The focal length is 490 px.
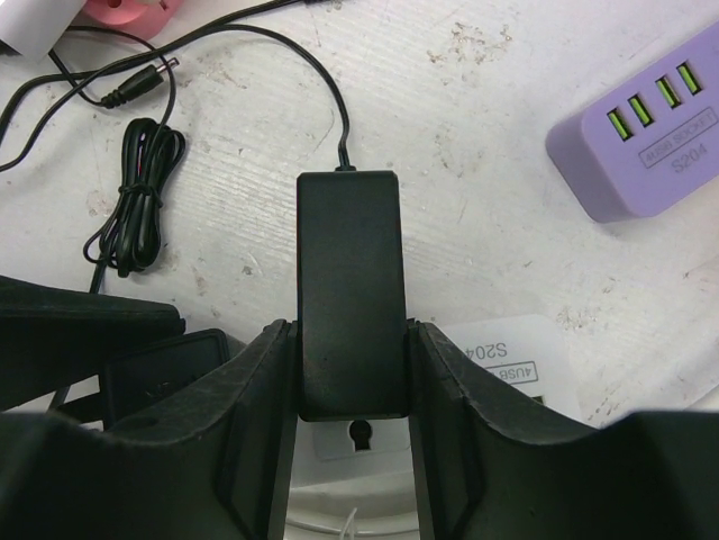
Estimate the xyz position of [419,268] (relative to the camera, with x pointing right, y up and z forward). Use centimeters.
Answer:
(2.6, 0.1, 21.0)

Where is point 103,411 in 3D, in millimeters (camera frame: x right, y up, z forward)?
(-67, -37, 128)

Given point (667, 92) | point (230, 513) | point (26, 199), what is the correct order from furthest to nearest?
point (26, 199) → point (667, 92) → point (230, 513)

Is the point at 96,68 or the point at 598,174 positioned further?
the point at 96,68

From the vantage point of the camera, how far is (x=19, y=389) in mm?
122

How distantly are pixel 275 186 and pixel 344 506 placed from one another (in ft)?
0.455

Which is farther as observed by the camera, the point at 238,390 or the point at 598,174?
the point at 598,174

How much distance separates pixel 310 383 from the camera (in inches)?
5.04

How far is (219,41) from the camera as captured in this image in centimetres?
21.3

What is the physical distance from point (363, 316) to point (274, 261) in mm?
88

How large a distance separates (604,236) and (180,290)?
0.608 ft

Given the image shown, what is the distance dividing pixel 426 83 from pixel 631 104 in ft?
0.270

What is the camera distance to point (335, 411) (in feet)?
0.417

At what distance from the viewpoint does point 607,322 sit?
0.210 metres

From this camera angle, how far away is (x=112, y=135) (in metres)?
0.211

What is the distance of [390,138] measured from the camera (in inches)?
8.36

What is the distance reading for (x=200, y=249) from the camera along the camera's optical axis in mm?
209

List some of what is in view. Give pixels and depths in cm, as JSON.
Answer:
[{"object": "long black adapter plug", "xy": [347, 288], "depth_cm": 13.3}, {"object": "white socket strip", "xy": [502, 354], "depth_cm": 20.9}]
